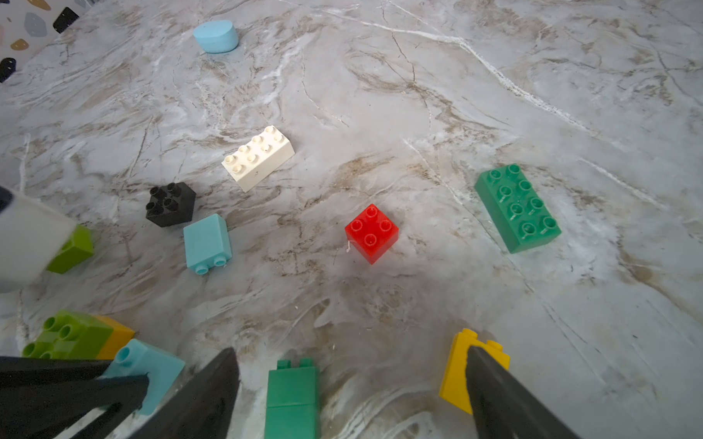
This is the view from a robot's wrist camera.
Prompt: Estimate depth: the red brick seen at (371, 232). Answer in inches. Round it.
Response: 8

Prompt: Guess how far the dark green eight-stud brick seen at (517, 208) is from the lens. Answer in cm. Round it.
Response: 20

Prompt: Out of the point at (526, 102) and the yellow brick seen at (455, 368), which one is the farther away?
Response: point at (526, 102)

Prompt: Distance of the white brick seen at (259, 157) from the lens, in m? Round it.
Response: 0.25

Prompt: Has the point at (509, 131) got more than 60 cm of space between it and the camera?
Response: nope

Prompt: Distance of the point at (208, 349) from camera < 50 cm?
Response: yep

